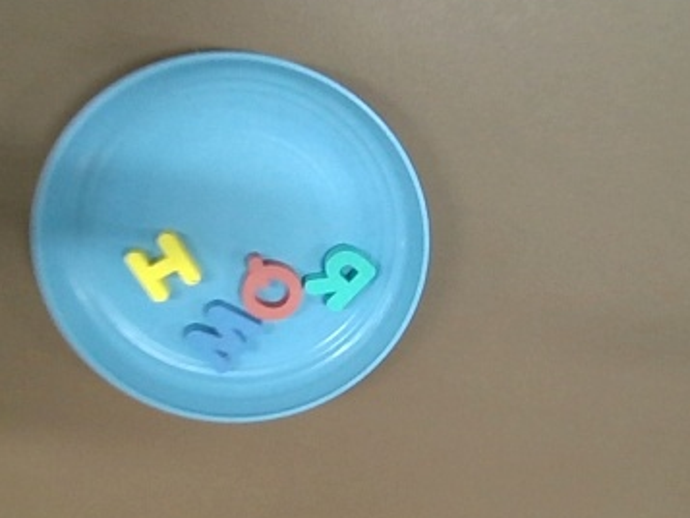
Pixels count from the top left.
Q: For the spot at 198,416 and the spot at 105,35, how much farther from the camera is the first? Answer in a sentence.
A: The spot at 198,416 sits 0.053 m further back.
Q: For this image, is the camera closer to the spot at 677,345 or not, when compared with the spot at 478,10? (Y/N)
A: N.
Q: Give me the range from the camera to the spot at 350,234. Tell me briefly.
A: Around 0.392 m.
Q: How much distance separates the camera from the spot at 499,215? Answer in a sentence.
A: It's 0.398 m away.
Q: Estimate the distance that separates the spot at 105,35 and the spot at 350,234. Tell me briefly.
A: Close to 0.154 m.
